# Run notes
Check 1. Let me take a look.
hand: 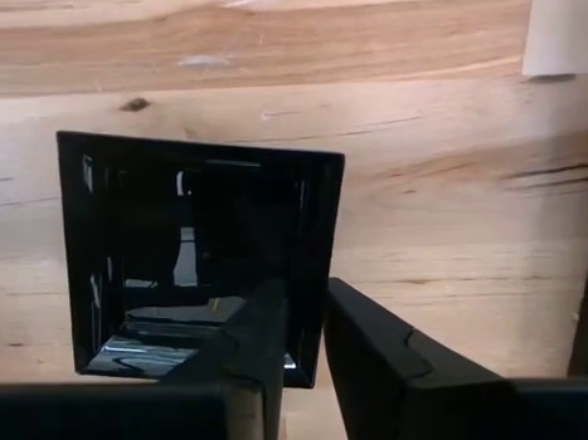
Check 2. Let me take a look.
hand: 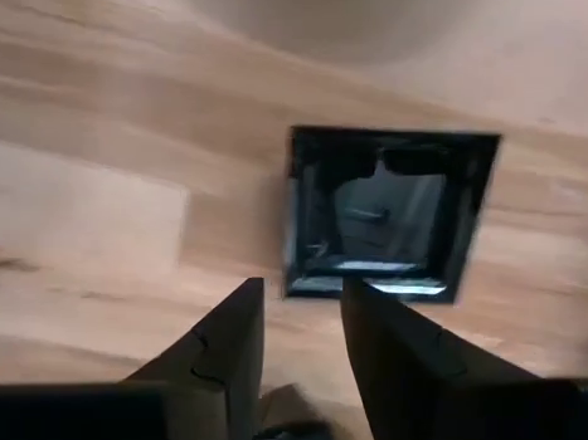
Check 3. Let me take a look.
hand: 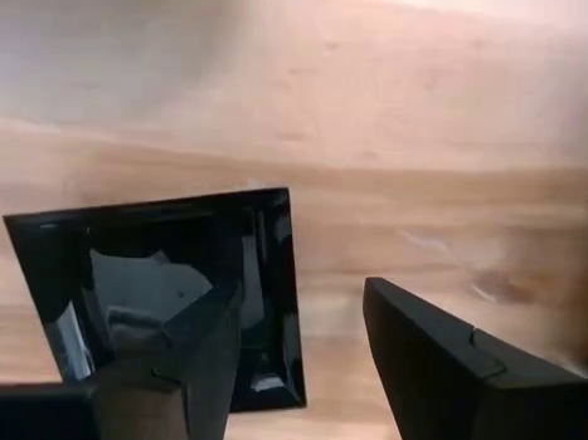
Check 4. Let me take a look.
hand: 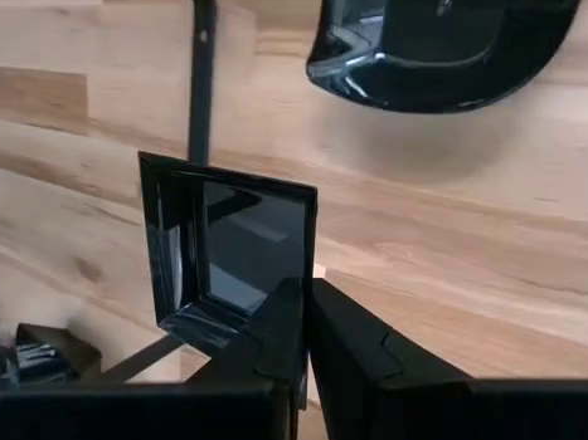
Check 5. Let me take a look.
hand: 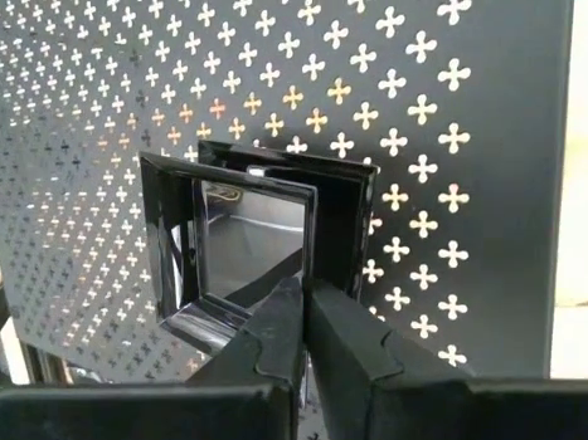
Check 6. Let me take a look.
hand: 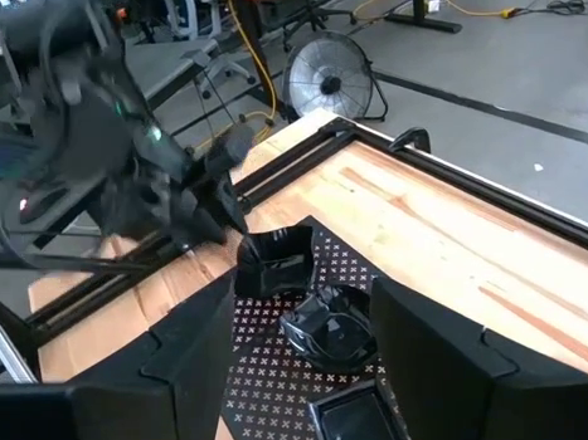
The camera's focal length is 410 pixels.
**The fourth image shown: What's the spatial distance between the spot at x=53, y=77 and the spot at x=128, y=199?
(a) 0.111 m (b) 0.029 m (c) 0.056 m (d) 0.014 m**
a

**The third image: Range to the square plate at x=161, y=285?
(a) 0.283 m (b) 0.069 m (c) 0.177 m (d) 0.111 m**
d

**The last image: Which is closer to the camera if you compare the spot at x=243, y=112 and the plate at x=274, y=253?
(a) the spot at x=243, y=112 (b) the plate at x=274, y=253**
b

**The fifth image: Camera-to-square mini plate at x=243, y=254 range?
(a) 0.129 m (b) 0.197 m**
a

